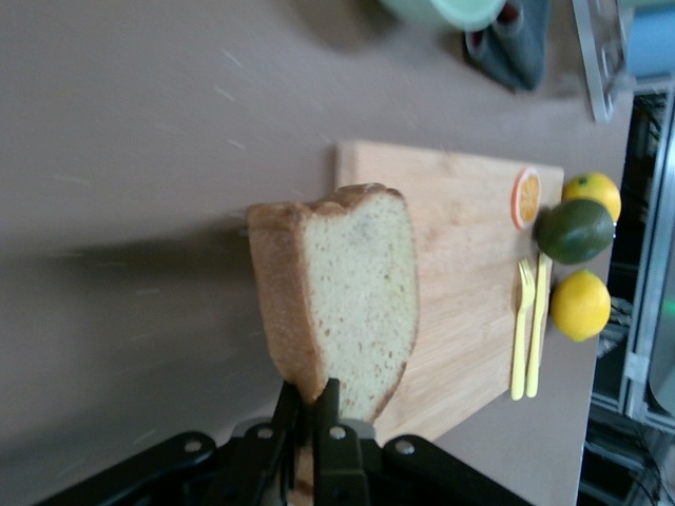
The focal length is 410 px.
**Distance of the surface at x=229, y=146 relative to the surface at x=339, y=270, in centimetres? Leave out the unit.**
9.4

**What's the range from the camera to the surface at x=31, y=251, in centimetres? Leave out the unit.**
15.4

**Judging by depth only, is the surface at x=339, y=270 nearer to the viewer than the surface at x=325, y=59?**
Yes

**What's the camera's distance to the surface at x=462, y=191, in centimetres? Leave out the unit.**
32.0

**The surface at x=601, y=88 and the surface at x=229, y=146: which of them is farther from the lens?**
surface at x=601, y=88

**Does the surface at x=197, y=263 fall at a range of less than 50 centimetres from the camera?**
Yes

